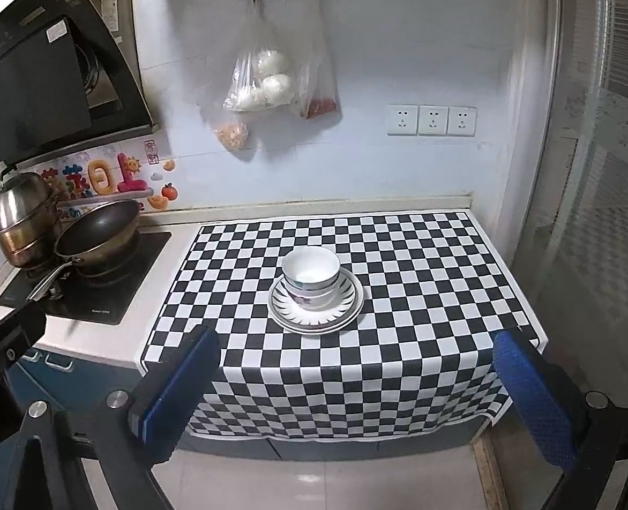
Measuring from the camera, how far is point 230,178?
996 millimetres

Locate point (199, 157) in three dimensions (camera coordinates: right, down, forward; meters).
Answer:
(-0.365, -0.295, 0.959)

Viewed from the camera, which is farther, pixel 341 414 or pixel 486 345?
pixel 341 414

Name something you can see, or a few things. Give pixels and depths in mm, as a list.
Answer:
- bowls [311, 276]: 640 mm

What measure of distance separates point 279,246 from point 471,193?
632 millimetres

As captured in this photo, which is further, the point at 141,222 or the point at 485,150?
the point at 141,222

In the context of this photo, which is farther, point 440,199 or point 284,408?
point 440,199

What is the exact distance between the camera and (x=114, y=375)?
68.5cm

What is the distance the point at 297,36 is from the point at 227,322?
2.399 ft

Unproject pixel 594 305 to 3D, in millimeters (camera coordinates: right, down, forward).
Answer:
(634, 133, 549)

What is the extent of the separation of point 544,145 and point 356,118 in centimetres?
53.8

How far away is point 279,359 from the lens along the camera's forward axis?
0.624 m

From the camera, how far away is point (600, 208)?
20.43 inches

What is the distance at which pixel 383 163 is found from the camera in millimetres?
939

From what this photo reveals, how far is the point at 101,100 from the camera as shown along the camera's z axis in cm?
75.0

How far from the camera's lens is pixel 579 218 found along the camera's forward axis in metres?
0.596

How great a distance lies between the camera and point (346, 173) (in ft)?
3.169

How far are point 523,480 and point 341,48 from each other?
1.430m
